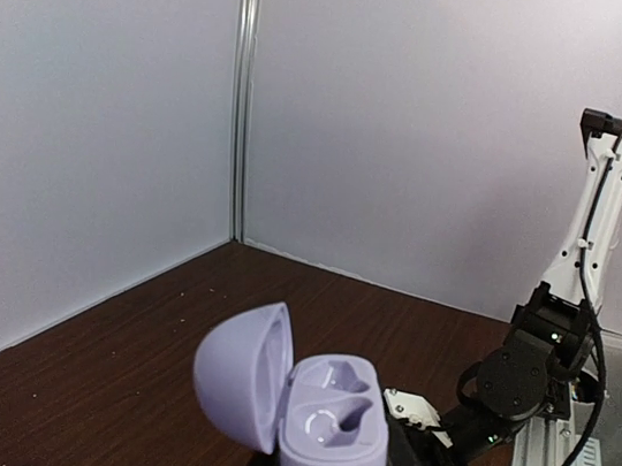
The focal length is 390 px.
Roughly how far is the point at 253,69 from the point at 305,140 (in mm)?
228

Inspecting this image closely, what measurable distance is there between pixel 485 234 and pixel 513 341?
482mm

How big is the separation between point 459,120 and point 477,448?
1.899 feet

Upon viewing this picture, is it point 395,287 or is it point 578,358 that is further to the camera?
point 395,287

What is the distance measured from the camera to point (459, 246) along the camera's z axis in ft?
2.447

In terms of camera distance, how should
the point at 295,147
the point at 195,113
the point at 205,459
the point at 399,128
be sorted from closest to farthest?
the point at 205,459
the point at 399,128
the point at 195,113
the point at 295,147

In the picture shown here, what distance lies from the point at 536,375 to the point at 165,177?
0.738m

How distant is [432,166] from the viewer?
2.402 feet

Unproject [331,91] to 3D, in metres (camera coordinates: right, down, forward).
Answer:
(0.042, -0.304, 0.795)

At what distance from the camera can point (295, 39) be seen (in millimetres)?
801

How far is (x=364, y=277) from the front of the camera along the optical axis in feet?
2.881

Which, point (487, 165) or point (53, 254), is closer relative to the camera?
point (53, 254)

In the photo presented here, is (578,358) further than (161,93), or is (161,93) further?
(161,93)

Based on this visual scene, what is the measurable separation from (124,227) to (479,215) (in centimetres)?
69.3

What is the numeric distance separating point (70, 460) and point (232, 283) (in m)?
0.474

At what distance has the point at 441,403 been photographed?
1.563 ft

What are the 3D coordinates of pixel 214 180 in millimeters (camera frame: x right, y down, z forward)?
(-231, -127, 906)

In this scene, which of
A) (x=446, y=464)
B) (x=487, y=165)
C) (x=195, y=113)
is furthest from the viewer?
(x=195, y=113)

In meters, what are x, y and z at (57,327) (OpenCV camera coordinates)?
(-0.436, 0.161, 0.554)

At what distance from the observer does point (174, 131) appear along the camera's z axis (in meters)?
0.756

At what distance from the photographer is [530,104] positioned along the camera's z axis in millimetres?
603

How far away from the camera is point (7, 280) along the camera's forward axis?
1.609ft

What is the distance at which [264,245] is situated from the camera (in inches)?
38.38
